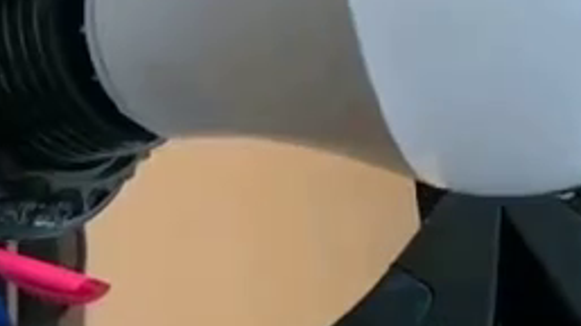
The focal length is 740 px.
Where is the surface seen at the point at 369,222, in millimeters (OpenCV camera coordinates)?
(113, 82, 1025)

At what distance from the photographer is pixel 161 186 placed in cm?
65.0

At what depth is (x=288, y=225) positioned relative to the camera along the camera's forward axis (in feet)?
2.73

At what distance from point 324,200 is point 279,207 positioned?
0.376 ft

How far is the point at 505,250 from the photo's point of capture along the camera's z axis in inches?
3.26

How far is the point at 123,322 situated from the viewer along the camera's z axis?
1.939ft

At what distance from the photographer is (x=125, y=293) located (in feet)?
1.96

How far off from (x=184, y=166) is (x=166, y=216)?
52 mm

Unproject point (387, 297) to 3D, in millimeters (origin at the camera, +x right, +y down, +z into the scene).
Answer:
(9, 12, 68)

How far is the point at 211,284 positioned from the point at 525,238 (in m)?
0.63

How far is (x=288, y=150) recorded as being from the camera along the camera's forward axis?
2.807 ft

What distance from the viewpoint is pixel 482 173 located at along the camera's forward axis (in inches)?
3.90

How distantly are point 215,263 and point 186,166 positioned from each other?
0.09m

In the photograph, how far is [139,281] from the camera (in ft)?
2.00

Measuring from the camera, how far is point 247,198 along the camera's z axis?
76.6 centimetres

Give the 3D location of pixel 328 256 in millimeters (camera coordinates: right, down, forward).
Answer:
(50, 111, 900)
